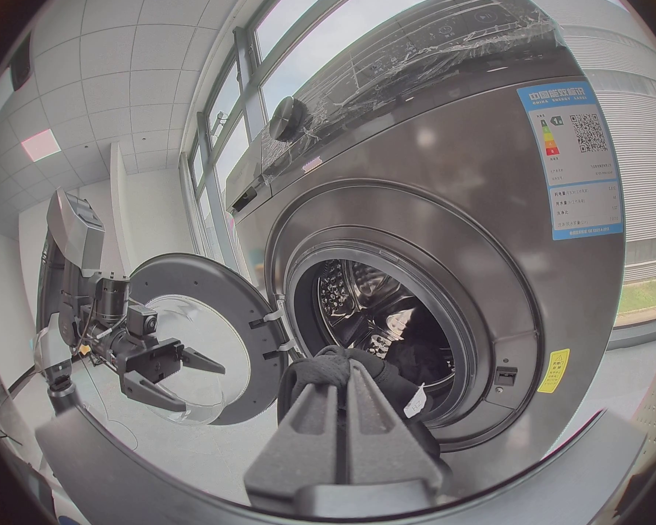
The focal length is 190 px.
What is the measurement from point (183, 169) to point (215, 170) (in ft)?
3.94

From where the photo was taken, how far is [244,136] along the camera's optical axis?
5.015ft

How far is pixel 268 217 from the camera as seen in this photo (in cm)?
30.7

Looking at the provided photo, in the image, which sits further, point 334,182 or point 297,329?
point 297,329

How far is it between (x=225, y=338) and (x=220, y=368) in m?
0.14

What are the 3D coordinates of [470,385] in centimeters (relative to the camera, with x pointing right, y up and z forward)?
(15.3, -13.5, 15.4)

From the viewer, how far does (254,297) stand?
37.5 centimetres

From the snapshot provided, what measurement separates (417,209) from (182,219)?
3.80 m

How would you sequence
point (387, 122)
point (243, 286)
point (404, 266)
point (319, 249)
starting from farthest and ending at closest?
point (243, 286)
point (319, 249)
point (404, 266)
point (387, 122)

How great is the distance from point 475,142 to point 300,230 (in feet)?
0.77

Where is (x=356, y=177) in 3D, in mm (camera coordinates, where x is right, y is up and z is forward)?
(27, 84, 177)

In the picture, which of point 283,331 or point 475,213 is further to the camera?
point 283,331

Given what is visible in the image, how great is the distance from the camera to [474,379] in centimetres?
15.0

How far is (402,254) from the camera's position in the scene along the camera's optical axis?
0.590 ft

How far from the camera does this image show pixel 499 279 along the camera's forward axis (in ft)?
0.39

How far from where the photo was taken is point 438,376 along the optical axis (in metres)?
0.33

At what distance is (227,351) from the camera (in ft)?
1.17

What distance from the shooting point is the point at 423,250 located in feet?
0.54

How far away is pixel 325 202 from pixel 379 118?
112 mm

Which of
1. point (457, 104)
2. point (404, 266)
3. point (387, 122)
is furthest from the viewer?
point (404, 266)

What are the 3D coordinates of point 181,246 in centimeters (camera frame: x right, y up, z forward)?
(-250.4, 27.0, 279.4)

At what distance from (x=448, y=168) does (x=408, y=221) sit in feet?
0.19

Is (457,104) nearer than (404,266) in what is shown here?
Yes
